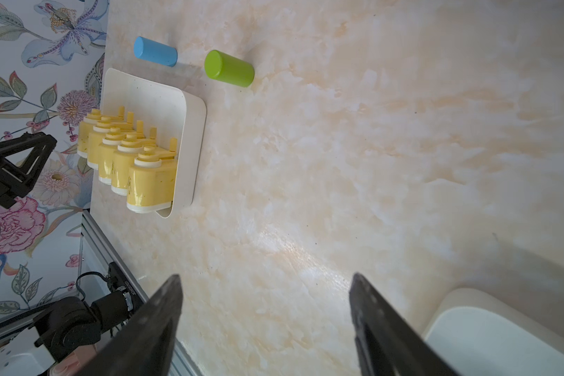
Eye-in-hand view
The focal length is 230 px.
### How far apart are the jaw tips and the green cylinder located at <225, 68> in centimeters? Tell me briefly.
Around 22.0 centimeters to the green cylinder located at <225, 68>.

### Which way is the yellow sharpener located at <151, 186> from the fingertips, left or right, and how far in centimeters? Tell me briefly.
Estimate: 16.5 centimeters left.

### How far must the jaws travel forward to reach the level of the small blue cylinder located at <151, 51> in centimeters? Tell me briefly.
Approximately 31.9 centimeters.

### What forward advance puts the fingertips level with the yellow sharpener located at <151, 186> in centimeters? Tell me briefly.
About 21.8 centimeters, forward only.

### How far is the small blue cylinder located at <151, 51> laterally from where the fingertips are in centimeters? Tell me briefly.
Probably 17.6 centimeters left.

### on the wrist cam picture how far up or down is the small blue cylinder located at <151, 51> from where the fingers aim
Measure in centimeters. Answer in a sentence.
Go 6.6 centimeters up.

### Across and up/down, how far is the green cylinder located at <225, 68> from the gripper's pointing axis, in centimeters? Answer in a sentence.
Aligning the claw with the green cylinder located at <225, 68> in the tool frame takes 4.6 centimeters left and 5.6 centimeters up.

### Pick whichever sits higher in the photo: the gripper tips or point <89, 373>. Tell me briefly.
In the photo, the gripper tips appear higher than point <89, 373>.

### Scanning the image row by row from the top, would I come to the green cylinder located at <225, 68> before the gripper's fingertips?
Yes.

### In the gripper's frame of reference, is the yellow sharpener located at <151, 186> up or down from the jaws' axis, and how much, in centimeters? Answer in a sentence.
The gripper's vertical error to the yellow sharpener located at <151, 186>, expressed in its own frame, is 9.4 centimeters down.

